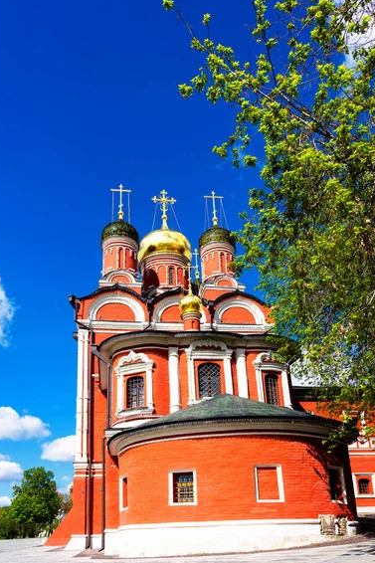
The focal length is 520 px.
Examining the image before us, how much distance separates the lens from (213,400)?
14772 mm

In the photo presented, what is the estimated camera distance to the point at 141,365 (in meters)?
18.8

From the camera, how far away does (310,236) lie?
10.6 m

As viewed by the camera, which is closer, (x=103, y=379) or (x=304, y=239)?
(x=304, y=239)

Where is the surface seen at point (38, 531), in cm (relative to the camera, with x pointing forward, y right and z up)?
(5012, -1454, -2438)

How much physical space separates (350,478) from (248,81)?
10936 millimetres

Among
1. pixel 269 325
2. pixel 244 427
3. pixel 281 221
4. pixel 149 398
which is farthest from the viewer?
pixel 269 325

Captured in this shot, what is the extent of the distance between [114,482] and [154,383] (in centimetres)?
397

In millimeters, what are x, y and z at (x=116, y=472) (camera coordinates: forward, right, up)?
(18825, -2579, -6992)

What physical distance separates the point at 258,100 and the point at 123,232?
2060 centimetres

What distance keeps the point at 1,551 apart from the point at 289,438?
47.8 feet

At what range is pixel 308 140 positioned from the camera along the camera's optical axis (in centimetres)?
958

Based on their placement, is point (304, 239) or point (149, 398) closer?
point (304, 239)

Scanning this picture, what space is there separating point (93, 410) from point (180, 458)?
890cm

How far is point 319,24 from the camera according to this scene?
8.90m

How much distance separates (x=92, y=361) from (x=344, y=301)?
547 inches

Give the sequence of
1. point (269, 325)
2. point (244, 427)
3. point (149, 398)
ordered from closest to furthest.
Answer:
point (244, 427) → point (149, 398) → point (269, 325)

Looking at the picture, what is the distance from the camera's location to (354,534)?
1298 centimetres

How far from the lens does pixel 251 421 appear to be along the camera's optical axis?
41.2 feet

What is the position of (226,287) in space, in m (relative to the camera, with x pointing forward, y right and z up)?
(27.95, 2.09, -0.35)

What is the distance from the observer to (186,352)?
63.2 feet

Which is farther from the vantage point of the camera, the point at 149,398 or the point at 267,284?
the point at 149,398

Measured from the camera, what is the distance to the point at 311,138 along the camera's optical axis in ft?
31.1
